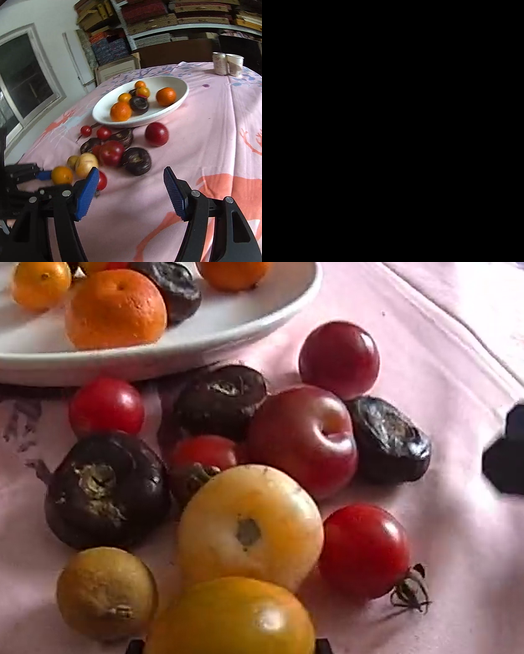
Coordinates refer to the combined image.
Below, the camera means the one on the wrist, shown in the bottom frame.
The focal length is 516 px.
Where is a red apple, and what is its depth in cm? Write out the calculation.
Position in the image: (304, 440)
Opposite edges: (258, 409), (357, 464)
Size in pixels = sqrt((357 - 258)^2 + (464 - 409)^2) = 113 px
Real size ≈ 3.9 cm
Distance from the camera = focal length * real size / size in pixels = 516 * 3.9 / 113 = 17.8 cm
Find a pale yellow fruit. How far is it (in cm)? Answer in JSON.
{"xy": [250, 527], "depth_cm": 13.8}
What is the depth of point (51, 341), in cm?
24.9
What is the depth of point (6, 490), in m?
0.185
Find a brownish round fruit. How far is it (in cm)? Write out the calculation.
Position in the image: (105, 594)
Opposite edges: (87, 637), (126, 551)
Size in pixels = sqrt((126 - 87)^2 + (637 - 551)^2) = 94 px
Real size ≈ 2.6 cm
Distance from the camera = focal length * real size / size in pixels = 516 * 2.6 / 94 = 14.3 cm
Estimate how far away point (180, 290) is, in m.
0.245
